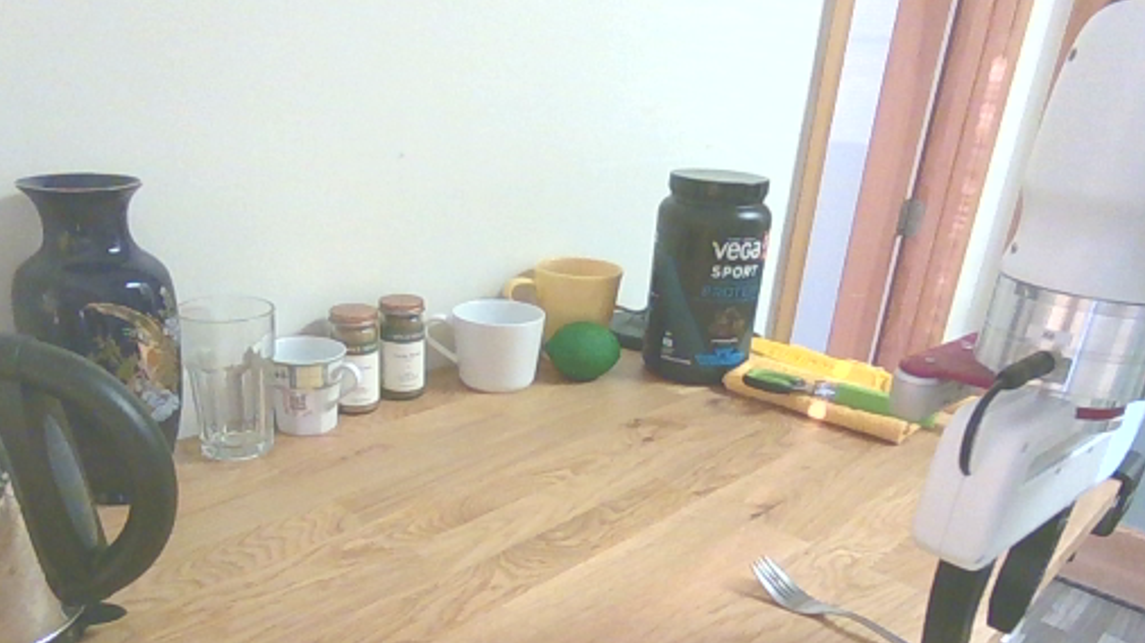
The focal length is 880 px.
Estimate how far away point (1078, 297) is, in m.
0.404
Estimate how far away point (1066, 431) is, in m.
0.439
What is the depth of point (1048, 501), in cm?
45.4
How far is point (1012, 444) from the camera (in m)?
0.393
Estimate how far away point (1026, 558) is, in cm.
53.0
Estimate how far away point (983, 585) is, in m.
0.458
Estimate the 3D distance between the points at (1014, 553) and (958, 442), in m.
0.173
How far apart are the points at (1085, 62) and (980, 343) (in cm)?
13.4
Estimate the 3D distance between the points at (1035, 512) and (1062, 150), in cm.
17.4
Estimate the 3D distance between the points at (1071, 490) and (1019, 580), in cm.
8.5
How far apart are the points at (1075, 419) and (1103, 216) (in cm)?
9.9
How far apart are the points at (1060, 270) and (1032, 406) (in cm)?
6.4
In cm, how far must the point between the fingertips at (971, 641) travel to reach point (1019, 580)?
5.0
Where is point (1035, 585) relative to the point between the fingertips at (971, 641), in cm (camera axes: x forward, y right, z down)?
0.3, 4.0, -3.3
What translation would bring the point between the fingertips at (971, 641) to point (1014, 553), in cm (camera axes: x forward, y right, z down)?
0.8, 3.0, -5.2
